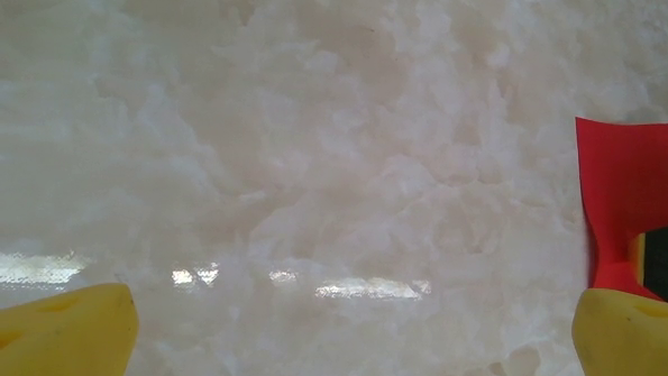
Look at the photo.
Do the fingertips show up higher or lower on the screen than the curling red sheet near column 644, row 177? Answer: Lower.
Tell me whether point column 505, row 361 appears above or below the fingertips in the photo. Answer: Below.
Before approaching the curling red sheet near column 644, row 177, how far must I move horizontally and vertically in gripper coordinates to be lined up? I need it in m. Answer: Right by 0.230 m; down by 0.102 m.
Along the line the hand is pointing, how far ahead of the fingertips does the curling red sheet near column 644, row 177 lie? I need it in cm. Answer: 23.4 cm.
